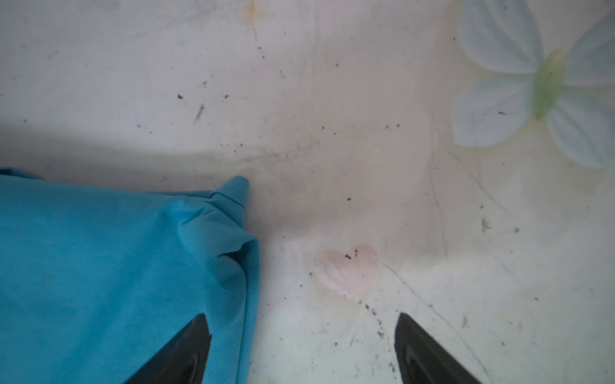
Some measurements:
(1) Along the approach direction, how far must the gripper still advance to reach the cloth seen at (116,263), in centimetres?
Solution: Approx. 2 cm
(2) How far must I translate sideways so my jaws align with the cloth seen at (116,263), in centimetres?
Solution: Left 9 cm
